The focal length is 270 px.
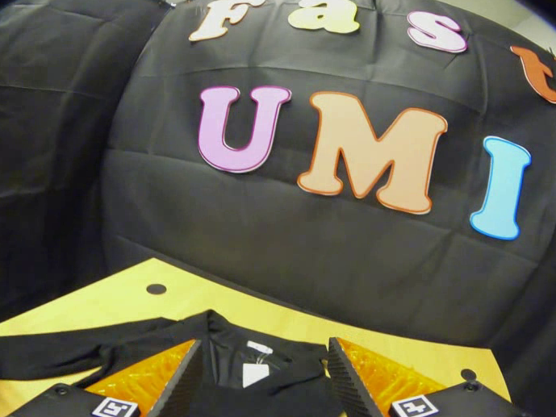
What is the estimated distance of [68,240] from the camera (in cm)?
81.1

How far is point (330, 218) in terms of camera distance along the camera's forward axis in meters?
0.668

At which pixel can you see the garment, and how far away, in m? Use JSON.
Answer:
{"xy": [251, 414], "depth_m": 0.270}

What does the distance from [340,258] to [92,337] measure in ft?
1.993

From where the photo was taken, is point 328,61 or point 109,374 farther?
point 328,61

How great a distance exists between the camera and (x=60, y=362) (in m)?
0.246

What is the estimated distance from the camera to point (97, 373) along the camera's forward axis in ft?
0.854

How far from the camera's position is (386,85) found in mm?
591

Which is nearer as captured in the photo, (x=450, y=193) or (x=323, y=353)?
(x=323, y=353)

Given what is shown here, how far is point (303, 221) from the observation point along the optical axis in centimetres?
69.2

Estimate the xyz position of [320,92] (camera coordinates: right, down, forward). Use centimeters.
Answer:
(11.7, -35.7, 64.8)

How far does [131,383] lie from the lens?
0.243 feet

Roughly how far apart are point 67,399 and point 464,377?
72.7 cm

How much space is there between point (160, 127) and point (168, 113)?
0.059m

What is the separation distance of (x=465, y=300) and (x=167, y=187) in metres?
0.970

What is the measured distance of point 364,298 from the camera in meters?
0.641

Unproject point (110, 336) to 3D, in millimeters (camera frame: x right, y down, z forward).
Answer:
(-310, 255, 363)

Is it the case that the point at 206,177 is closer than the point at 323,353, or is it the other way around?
the point at 323,353
